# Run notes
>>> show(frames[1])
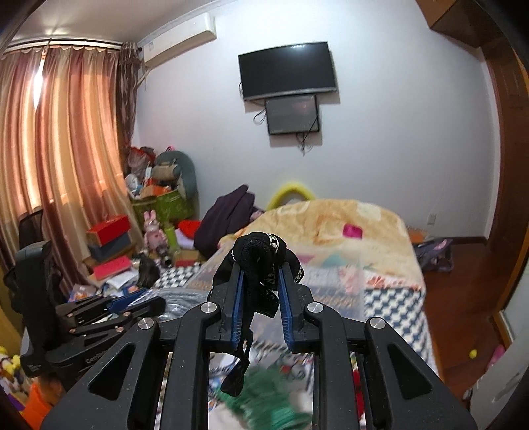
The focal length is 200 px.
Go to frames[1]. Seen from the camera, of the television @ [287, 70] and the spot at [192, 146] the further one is the spot at [192, 146].
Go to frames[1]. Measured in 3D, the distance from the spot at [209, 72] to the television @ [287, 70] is 0.7 m.
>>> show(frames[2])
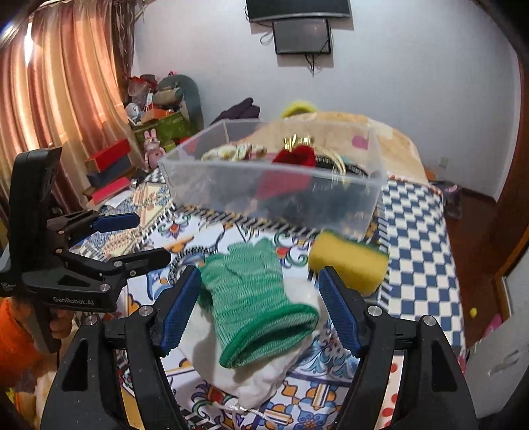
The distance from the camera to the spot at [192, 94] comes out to 1.5 m.
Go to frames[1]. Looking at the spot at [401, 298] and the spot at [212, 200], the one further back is the spot at [212, 200].
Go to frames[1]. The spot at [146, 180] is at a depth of 1.7 m.
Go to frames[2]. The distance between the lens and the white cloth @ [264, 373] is 0.1 m.
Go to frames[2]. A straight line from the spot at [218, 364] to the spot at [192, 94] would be 1.9 m long.
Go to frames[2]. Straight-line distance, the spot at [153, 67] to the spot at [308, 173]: 2.3 m.
